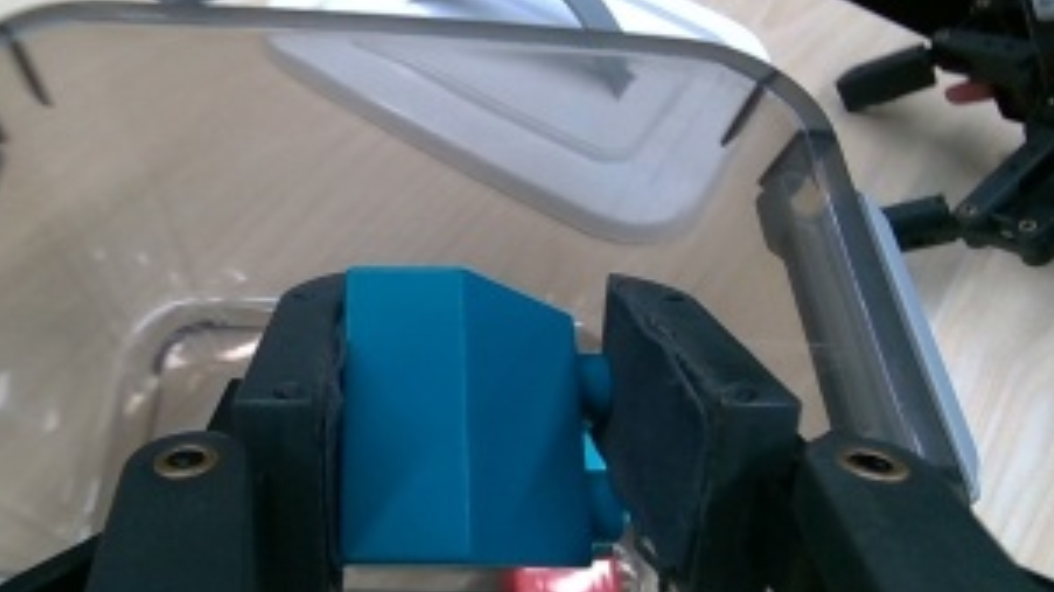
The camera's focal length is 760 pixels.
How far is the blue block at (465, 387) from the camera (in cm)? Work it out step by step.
Real size ≈ 3.5 cm
Endpoints: (465, 271), (465, 565)
Size in the image = 565 - 271 = 294 px
Distance = focal length × real size / size in the image = 760 × 3.5 / 294 = 9.0 cm
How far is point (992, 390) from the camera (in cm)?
31.3
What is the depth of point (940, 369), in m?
0.181
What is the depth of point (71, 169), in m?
0.240
